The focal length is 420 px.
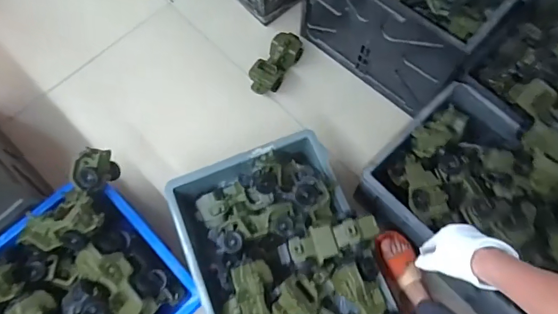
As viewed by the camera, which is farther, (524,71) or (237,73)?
(237,73)

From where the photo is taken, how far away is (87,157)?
876 mm

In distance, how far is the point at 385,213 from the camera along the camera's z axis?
3.134 feet

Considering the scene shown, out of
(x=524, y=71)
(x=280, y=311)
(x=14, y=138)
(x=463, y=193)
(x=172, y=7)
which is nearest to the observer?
(x=280, y=311)

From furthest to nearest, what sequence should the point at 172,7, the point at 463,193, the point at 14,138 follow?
the point at 172,7 > the point at 14,138 > the point at 463,193

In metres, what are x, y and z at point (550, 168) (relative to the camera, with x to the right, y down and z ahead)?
(0.514, 0.022, 0.785)

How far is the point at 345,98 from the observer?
115.3 centimetres

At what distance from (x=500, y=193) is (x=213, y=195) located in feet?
2.06

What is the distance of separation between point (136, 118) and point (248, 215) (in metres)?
0.46

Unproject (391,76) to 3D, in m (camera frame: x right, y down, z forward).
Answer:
(0.286, -0.206, 1.066)

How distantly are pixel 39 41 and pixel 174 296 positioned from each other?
2.730 feet

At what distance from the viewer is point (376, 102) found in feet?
3.71

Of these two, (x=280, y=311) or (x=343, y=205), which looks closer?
(x=280, y=311)

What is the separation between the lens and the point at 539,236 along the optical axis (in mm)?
817

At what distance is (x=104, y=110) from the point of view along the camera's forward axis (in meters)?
1.14

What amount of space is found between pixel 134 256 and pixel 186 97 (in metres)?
0.47

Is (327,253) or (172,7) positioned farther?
(172,7)

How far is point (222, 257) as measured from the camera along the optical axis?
2.962 ft

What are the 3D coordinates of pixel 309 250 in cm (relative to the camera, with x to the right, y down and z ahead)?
(6.0, 18.5, 83.4)

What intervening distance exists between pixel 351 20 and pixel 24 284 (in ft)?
2.99

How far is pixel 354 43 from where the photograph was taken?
1086 millimetres

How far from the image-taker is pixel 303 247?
838mm

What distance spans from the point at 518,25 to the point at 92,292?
112.4cm
